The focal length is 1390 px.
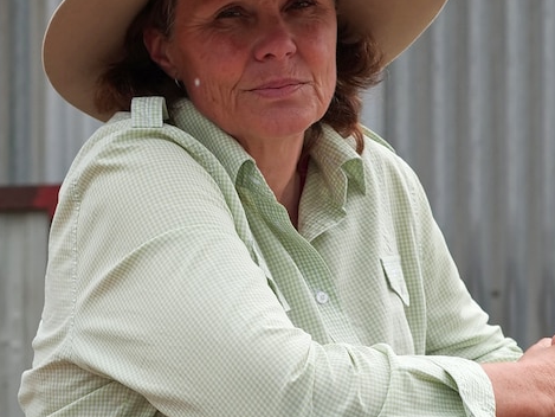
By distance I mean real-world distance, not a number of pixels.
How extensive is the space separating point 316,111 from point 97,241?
0.53 metres

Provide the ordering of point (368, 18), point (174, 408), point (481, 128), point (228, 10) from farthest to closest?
point (481, 128), point (368, 18), point (228, 10), point (174, 408)

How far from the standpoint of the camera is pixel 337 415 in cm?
202

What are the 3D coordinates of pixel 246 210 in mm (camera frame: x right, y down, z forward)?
(-53, 3, 2421)

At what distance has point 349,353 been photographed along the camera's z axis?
2.13 m

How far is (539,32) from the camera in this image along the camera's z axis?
16.7 ft

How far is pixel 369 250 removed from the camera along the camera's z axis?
262 centimetres

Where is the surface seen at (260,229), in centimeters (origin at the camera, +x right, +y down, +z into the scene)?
(-3, 4, 242)

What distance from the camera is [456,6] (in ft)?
16.8

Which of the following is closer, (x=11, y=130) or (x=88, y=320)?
(x=88, y=320)

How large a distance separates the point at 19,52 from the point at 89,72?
2.56m

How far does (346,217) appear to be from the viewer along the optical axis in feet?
8.64

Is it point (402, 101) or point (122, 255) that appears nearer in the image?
point (122, 255)

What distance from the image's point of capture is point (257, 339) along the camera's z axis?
2.00m

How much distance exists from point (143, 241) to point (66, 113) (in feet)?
10.2

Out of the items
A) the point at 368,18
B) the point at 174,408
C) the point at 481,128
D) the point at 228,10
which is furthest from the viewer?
the point at 481,128

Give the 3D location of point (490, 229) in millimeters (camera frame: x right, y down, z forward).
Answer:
(788, 77, 5123)

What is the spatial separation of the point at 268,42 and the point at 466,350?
0.82 m

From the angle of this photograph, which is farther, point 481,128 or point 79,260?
point 481,128

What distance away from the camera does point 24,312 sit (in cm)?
498

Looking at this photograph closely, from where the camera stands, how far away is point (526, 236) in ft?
16.7

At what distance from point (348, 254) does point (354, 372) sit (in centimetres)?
54

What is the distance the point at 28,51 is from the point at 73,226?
307 centimetres
